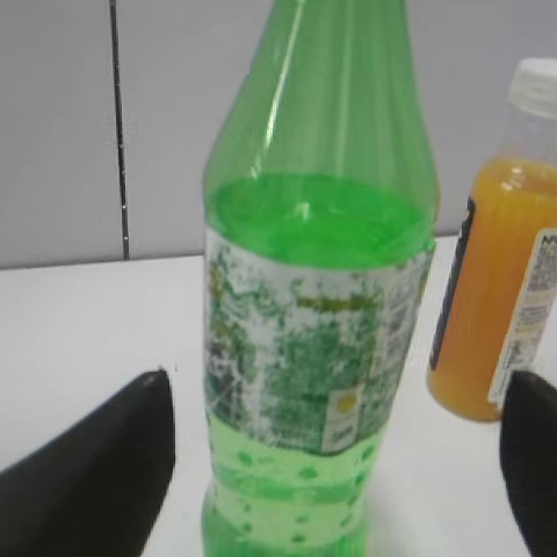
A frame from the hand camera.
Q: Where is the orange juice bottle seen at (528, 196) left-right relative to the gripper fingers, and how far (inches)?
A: Close to 3.6 in to the right.
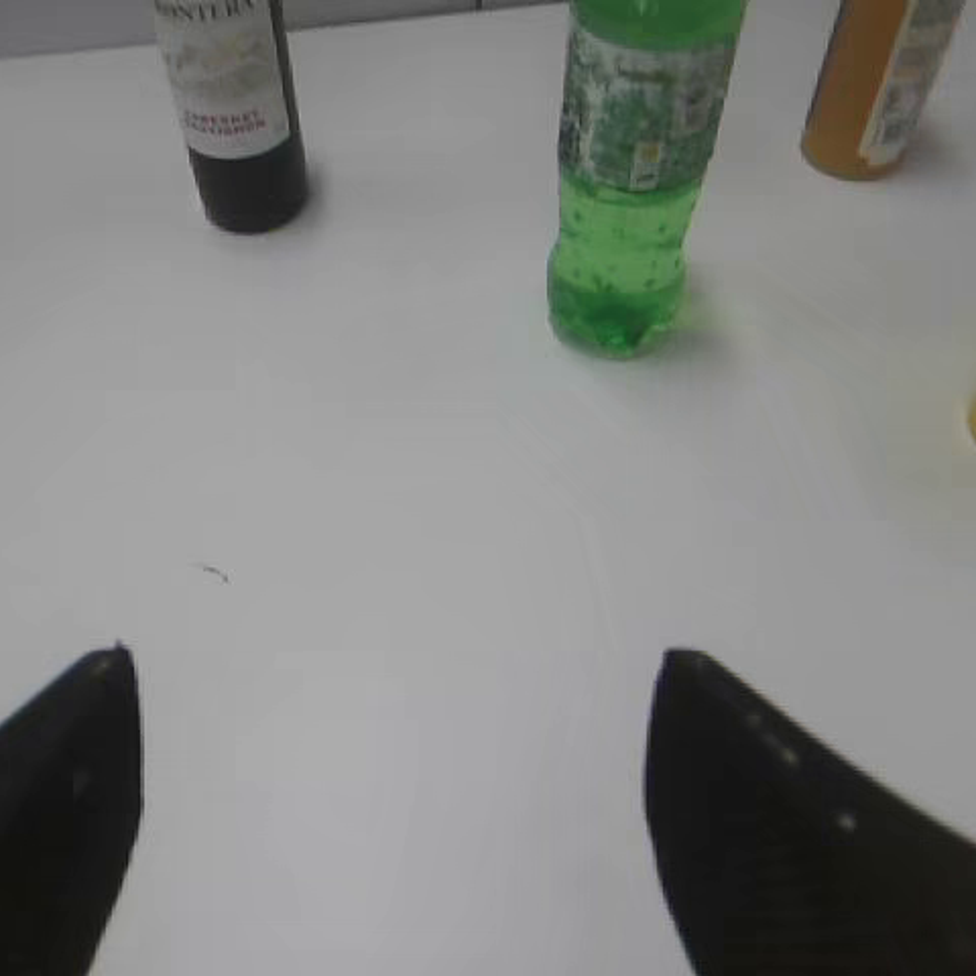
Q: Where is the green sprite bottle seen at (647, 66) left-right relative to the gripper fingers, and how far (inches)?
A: Close to 3.7 in to the right.
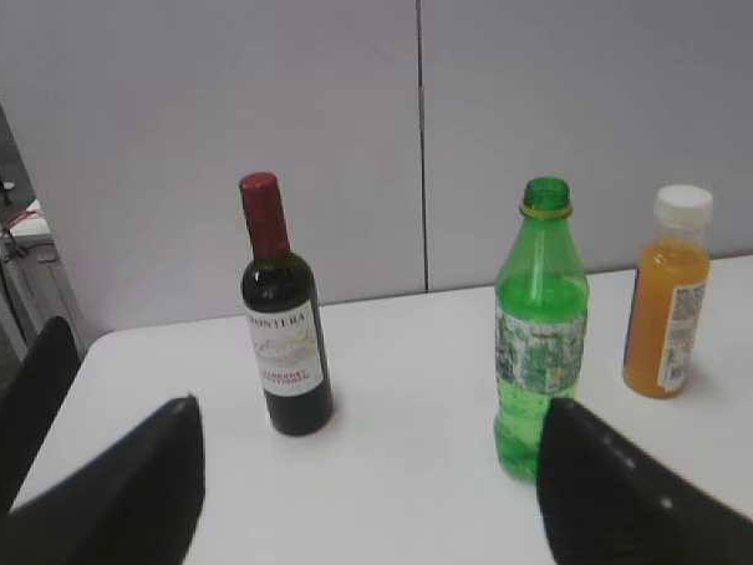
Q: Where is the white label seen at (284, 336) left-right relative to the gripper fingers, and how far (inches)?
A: Close to 2.6 in to the left.
